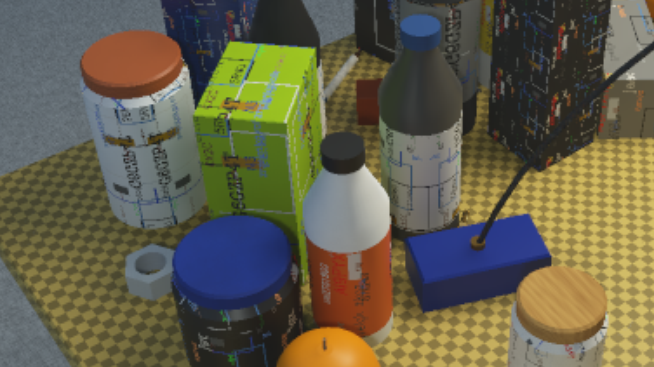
[INFO] the jar at x=143, y=127 to the bottle at x=421, y=133 straight line: 217 mm
[INFO] the point at x=640, y=319 camera range: 814 mm
[INFO] viewer distance to the box at x=261, y=136: 768 mm
